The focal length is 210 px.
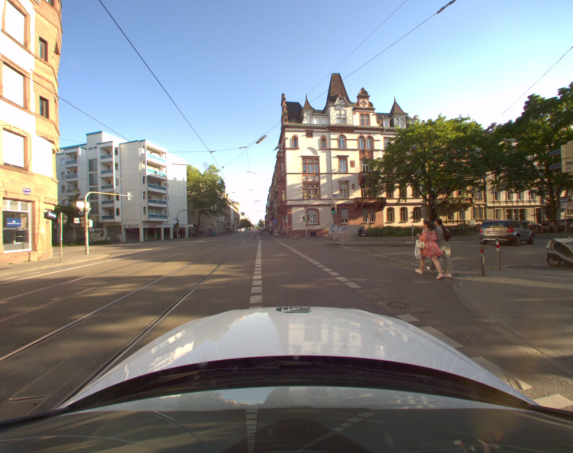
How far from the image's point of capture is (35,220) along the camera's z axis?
41.7 feet

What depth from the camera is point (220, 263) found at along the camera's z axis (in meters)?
9.94

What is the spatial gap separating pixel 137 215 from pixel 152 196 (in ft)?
16.0

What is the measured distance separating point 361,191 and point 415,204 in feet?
31.6

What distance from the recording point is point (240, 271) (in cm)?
759

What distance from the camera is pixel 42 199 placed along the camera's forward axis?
13.1 meters

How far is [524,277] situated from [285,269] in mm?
6693

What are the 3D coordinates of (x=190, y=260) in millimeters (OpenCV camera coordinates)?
(-5338, 1818, 11396)

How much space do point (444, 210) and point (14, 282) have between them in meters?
46.2

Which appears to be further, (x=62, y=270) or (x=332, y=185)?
(x=332, y=185)

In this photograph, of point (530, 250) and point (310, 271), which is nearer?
point (310, 271)

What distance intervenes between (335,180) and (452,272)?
28629 mm

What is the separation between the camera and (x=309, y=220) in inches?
1325

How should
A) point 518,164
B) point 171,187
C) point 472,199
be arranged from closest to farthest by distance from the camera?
1. point 518,164
2. point 472,199
3. point 171,187

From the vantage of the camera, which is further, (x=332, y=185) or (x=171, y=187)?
(x=171, y=187)

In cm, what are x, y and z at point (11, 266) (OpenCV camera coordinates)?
(-1398, 203, 1073)

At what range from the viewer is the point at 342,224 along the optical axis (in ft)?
110

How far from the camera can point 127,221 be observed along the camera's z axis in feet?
130

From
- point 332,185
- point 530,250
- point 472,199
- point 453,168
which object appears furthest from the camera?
point 472,199

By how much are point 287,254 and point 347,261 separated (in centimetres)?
380

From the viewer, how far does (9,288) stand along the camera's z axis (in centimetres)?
658

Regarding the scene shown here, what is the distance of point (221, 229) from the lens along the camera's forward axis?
75.5 m

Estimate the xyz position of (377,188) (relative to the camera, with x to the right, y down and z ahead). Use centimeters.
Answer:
(1131, -468, 2780)
